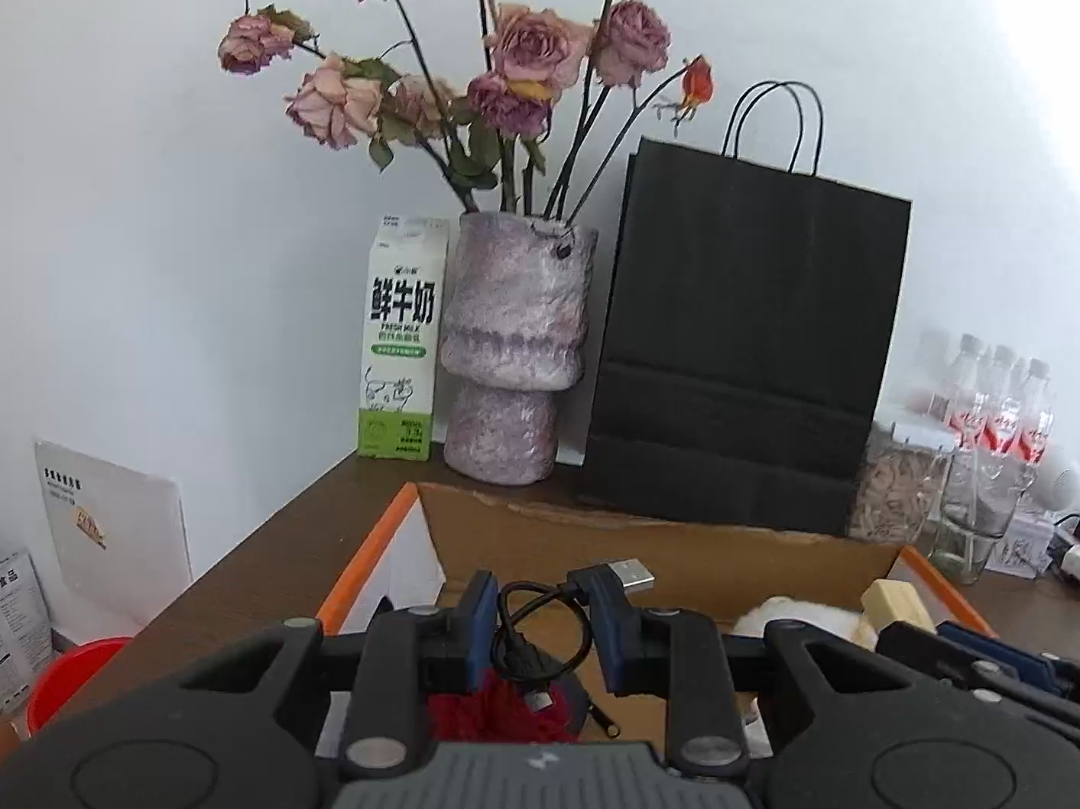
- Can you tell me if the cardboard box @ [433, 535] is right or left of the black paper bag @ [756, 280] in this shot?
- Left.
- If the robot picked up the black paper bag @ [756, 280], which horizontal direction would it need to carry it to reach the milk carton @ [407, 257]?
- Left.
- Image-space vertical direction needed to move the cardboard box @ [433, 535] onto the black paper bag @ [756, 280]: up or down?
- Up.
